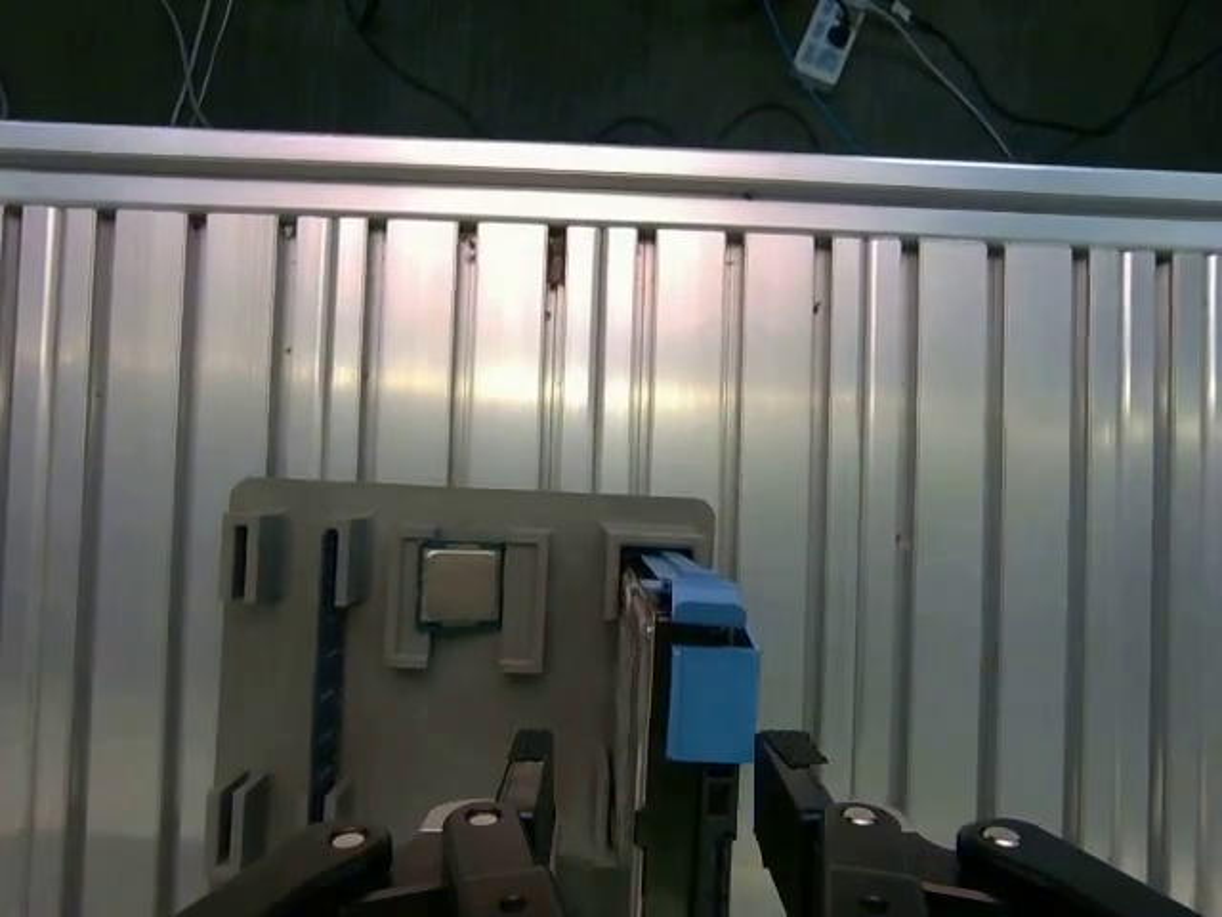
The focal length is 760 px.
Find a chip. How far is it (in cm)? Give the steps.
Location: (461, 583)
Endpoints: (458, 626), (461, 547)
Apparent span = √((461 - 458)² + (626 - 547)²) = 79 px
Physical span ≈ 3.2 cm
Depth = focal length · physical span / apparent span = 760 · 3.2 / 79 = 30.8 cm
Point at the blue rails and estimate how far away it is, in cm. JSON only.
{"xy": [711, 700], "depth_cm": 17.3}
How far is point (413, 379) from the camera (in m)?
0.334
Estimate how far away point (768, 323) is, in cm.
33.9
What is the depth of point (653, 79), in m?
1.194
